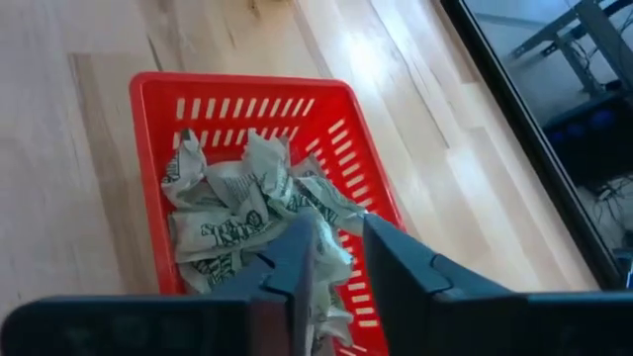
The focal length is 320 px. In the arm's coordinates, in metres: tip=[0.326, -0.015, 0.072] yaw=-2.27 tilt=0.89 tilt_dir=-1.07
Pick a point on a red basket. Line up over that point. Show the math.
Red basket: at (304, 109)
Going straight down, the gripper lands at: (314, 248)
Gap right in the image: about 0.002 m
Gap up in the image: about 0.085 m
Image right, in the arm's axes = (cos(yaw), sin(yaw)) = (cos(-2.27), sin(-2.27)) = (-0.644, -0.765)
Image up, in the arm's axes = (-sin(yaw), cos(yaw)) = (0.765, -0.644)
Move = gap right * image right + gap up * image up = 0.002 * (-0.644, -0.765) + 0.085 * (0.765, -0.644) = (0.064, -0.056) m
New position = tip + move = (0.326, -0.015) + (0.064, -0.056) = (0.390, -0.071) m
Distance to move = sqrt(0.064^2 + (-0.056)^2) = 0.085 m
Lined up to begin with (within 0.02 m)? 0.085 >= 0.02, so no
